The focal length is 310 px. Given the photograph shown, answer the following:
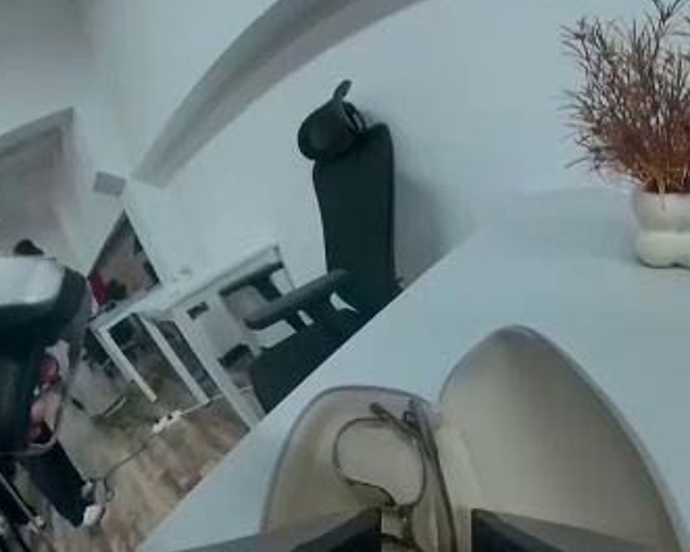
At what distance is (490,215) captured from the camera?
2.817 ft

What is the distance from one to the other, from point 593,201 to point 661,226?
0.373 meters

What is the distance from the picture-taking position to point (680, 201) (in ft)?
0.674

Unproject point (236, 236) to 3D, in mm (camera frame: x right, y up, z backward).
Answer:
(-578, 221, -1767)

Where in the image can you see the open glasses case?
(559, 432)

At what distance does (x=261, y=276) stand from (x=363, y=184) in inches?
20.10

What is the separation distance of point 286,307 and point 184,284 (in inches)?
38.22

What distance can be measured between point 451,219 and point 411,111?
1.106ft

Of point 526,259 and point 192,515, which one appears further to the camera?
point 526,259

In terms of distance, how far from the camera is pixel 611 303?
21.9cm

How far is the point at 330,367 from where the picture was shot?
0.963 ft

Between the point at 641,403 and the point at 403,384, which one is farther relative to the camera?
the point at 403,384

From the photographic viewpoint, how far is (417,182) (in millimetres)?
978

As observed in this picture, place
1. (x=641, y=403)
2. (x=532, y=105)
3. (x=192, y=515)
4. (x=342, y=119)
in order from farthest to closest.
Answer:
1. (x=342, y=119)
2. (x=532, y=105)
3. (x=192, y=515)
4. (x=641, y=403)

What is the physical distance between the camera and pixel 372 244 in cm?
89.7

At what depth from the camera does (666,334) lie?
158mm

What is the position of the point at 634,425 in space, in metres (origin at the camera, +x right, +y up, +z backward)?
(0.155, -0.073, -0.111)

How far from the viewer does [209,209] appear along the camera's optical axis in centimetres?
183.7
